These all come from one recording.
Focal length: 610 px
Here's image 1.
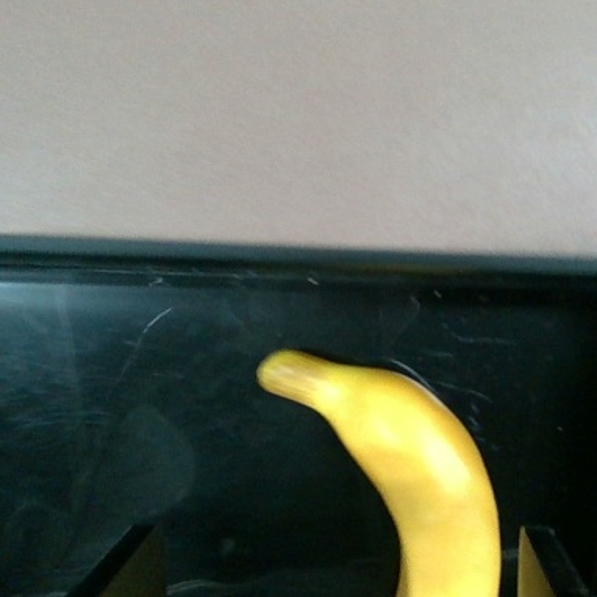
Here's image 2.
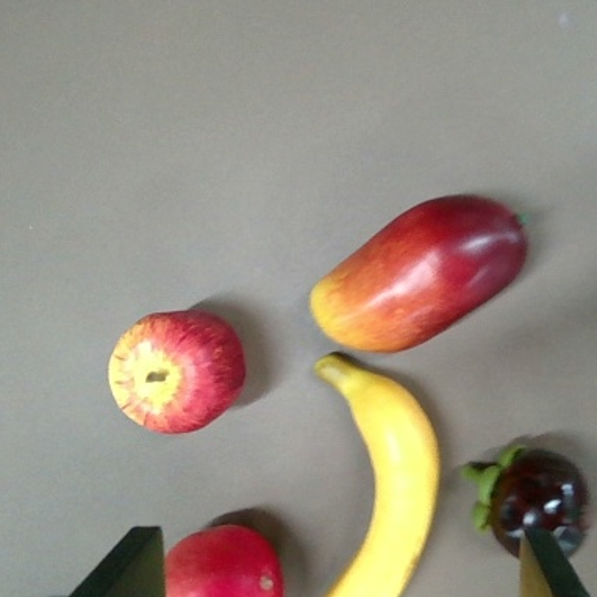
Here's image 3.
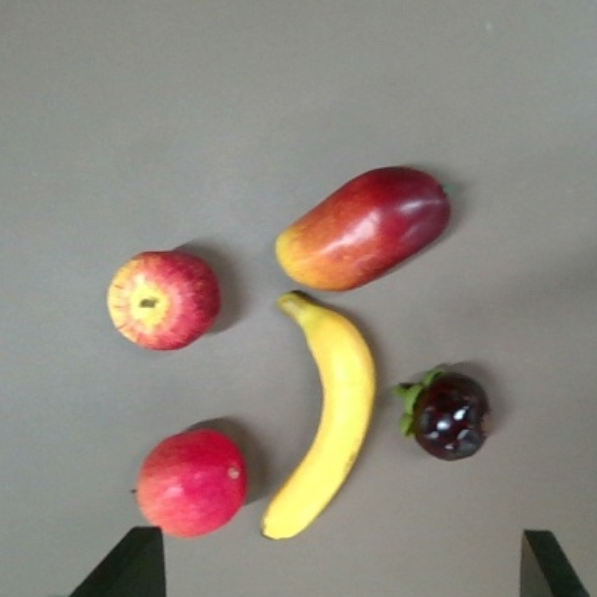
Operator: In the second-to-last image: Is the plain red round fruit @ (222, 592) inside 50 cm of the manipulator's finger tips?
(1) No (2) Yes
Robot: 2
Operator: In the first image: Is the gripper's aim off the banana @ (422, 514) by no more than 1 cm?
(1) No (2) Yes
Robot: 1
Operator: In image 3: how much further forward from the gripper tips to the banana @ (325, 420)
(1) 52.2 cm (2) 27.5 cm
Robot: 2
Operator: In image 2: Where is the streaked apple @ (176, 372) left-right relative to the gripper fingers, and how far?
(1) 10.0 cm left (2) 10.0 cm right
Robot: 1
